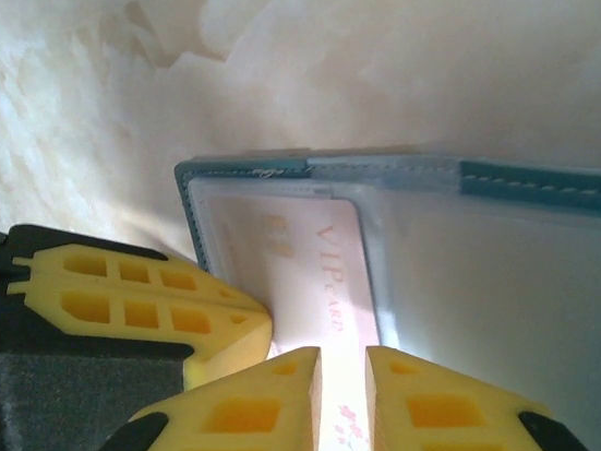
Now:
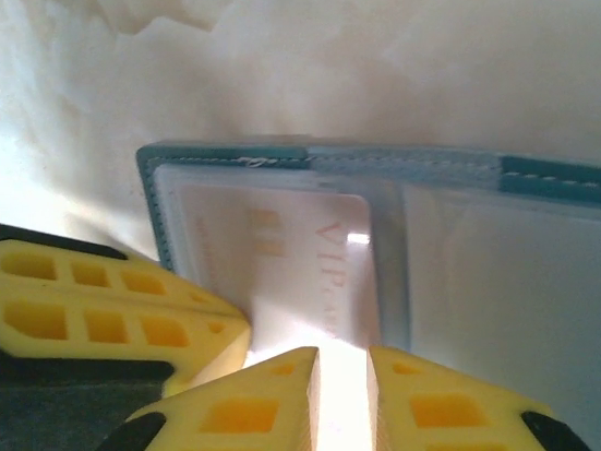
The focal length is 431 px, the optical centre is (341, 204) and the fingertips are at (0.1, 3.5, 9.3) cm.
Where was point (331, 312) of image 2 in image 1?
[335, 305]
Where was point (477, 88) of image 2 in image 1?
[441, 100]
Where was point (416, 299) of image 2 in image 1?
[403, 294]
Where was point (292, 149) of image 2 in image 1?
[295, 160]
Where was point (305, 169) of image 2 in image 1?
[306, 178]
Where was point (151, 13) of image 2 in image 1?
[179, 49]
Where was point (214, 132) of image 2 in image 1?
[233, 148]
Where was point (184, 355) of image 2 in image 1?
[205, 340]
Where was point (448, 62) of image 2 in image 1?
[415, 78]
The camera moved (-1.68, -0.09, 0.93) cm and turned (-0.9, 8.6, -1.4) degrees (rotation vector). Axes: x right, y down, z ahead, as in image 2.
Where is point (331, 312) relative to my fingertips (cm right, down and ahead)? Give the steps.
Same point in image 1: (335, 305)
Lens distortion: small
Without the rotation = (335, 305) rotated by (0.9, -8.6, 1.4) degrees = (267, 298)
Parallax in x = 267 - 331 = -64 px
Pixels from centre = 267 - 341 = -74 px
Depth = (focal length × move right - pixels from centre × move ahead) / parallax = (431 × (-1.68) - (-74) × 0.93) / (-64) = (-724.08 - (-68.82)) / (-64) = -655.26 / (-64) = 10.2 cm
Right of the camera = (x - centre x) × depth / focal length = (331 - 341) × 10.2 / 431 = -0.2 cm
Down from the camera = (y - centre y) × depth / focal length = (312 - 204) × 10.2 / 431 = 2.6 cm
From the fingertips = (right, down, depth) - fingertips = (-0.2, 2.6, 10.2) - (0.1, 3.5, 9.3) = (-0.3, -0.9, 0.9) cm
Between the fingers? maybe
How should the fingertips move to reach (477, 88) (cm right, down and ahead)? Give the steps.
Same point in image 1: (441, 100)
Lens distortion: small
Without the rotation = (441, 100) rotated by (0.9, -8.6, 1.4) degrees = (377, 97)
Parallax in x = 377 - 477 = -100 px
Pixels from centre = 377 - 341 = 36 px
Depth = (focal length × move right - pixels from centre × move ahead) / parallax = (431 × (-1.68) - 36 × 0.93) / (-100) = (-724.08 - 33.48) / (-100) = -757.56 / (-100) = 7.6 cm
Right of the camera = (x - centre x) × depth / focal length = (477 - 341) × 7.6 / 431 = 2.4 cm
Down from the camera = (y - centre y) × depth / focal length = (88 - 204) × 7.6 / 431 = -2.0 cm
From the fingertips = (right, down, depth) - fingertips = (2.4, -2.0, 7.6) - (0.1, 3.5, 9.3) = (2.3, -5.5, -1.7) cm
Between the fingers? no
